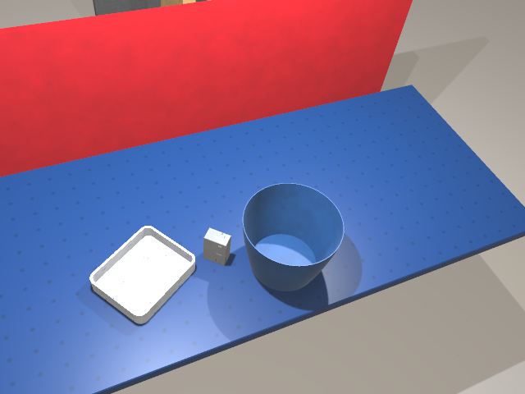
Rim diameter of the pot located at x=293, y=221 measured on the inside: 8in
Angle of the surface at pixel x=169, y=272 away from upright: 90 degrees
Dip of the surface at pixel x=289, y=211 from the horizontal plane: 78 degrees
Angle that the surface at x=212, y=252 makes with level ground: 90 degrees
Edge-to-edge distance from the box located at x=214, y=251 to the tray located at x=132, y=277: 1in
